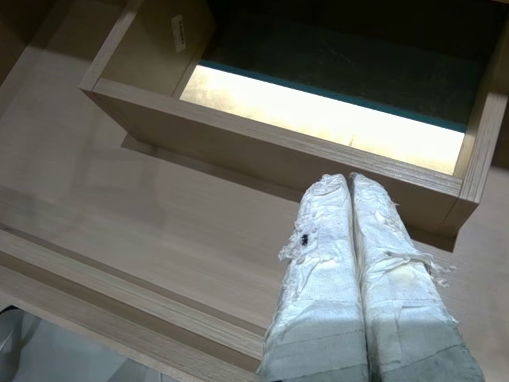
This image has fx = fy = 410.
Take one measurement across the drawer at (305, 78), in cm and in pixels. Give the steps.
Physical span ≈ 40.8 cm
Edges: (115, 26), (497, 131)
Apparent span = sqrt((497 - 115)^2 + (131 - 26)^2) = 396 px
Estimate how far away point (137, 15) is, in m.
0.456
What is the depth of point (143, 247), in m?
0.490
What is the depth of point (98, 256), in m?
0.493
